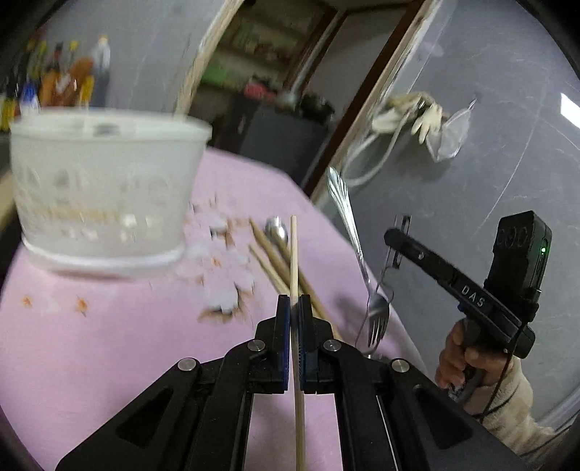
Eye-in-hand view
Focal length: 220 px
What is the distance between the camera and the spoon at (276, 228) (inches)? roughly 11.8 inches
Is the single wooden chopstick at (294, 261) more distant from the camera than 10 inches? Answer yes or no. no
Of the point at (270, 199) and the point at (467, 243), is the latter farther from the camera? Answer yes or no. yes
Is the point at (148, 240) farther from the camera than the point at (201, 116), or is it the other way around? the point at (201, 116)
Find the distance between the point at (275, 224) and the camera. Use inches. roughly 11.9 inches
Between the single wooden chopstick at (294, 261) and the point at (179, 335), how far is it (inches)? roughly 4.3 inches
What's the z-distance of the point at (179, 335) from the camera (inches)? roughly 5.8 inches
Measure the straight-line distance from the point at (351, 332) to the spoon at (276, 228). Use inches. roughly 6.5 inches
